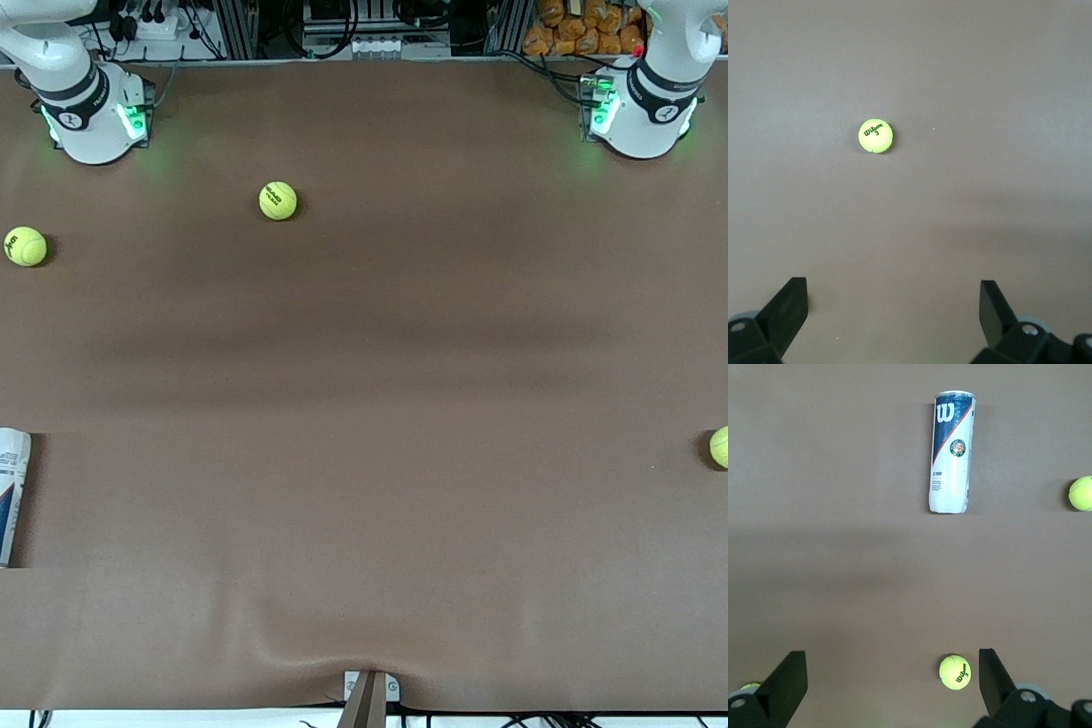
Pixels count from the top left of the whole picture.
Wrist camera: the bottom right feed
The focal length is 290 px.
What distance separates pixel (749, 376) from the camera? (in centimeters)
57.4 cm
In this image, which is closer: pixel (769, 432) or pixel (813, 701)?
Pixel (769, 432)
Which would the camera see as farther away: the can at (951, 459) or pixel (813, 602)?
Pixel (813, 602)
how far away is the can at (951, 459) from pixel (769, 432)
(in centimeters)
37.0 cm
Camera distance of pixel (960, 483)? (in centimeters)
52.9 cm
What's the spatial distance between pixel (813, 602) and pixel (960, 483)? (in centimeters)
40.5 cm
Any idea how far pixel (998, 408) is from pixel (1022, 469)? (in centimeters)
12.7 cm
